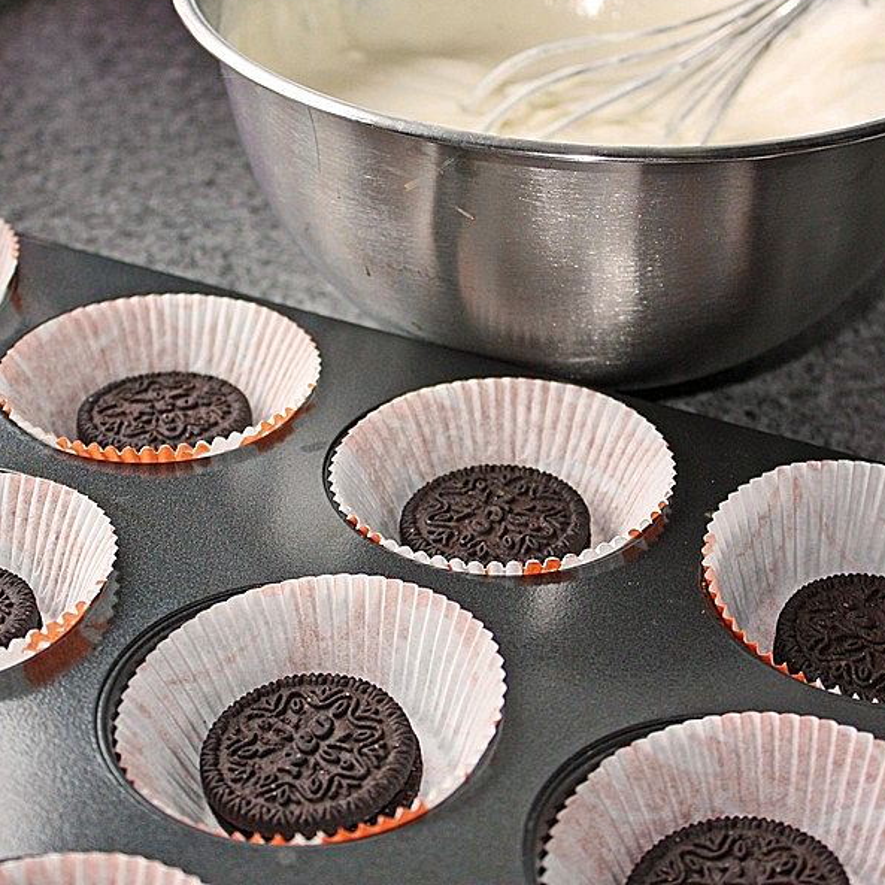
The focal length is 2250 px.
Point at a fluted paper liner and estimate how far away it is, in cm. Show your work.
Location: (312, 643)
Edge pixels: (118, 709), (500, 658)
Span in the image = √((500 - 118)² + (709 - 658)²) = 385 px
True span ≈ 7.7 cm
Depth = focal length · true span / span in the image = 2250 · 7.7 / 385 = 45.0 cm
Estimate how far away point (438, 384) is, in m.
0.506
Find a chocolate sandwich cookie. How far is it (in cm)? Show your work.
Location: (311, 757)
Edge pixels: (200, 772), (418, 742)
Span in the image = √((418 - 200)² + (772 - 742)²) = 220 px
True span ≈ 4.2 cm
Depth = focal length · true span / span in the image = 2250 · 4.2 / 220 = 43.0 cm
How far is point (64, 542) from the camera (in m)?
0.478
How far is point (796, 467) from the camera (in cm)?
47.4
